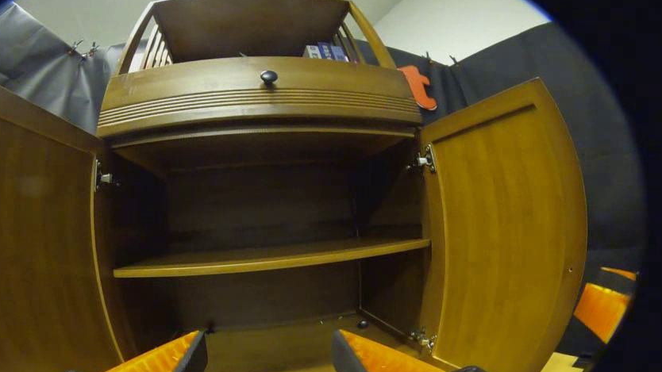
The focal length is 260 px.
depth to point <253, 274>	63.0 cm
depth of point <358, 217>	72.2 cm
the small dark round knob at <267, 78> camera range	35.1 cm
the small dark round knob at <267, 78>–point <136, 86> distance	21.7 cm
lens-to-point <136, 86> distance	29.4 cm
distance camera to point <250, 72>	36.1 cm
